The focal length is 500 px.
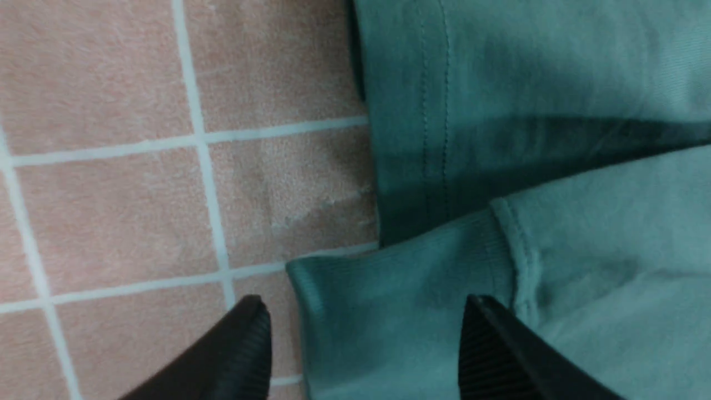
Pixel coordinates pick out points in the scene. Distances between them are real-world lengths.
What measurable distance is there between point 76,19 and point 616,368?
0.195 meters

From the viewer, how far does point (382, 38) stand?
0.132 m

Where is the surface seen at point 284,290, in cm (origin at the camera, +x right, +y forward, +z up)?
(-2.3, 15.4, -2.6)

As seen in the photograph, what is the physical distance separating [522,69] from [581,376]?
0.087m

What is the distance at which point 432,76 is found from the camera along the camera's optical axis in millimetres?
135

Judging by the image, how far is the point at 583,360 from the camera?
0.562 ft

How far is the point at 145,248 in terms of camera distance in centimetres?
14.0

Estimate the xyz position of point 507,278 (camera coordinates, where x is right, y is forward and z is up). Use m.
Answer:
(0.043, 0.147, -0.021)

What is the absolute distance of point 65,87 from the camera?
0.124 metres

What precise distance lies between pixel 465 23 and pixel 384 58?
0.91 inches

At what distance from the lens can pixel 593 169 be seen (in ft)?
0.498

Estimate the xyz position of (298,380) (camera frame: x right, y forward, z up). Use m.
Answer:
(-0.020, 0.164, -0.057)

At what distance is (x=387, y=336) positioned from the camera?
0.498 ft

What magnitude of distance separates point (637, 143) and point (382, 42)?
8.3 cm

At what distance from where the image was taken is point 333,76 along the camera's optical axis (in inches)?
5.45

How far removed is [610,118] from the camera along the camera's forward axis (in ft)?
0.481

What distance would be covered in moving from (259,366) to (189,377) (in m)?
0.026

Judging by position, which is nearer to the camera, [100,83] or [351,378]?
[100,83]

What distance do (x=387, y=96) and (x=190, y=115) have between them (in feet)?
0.173
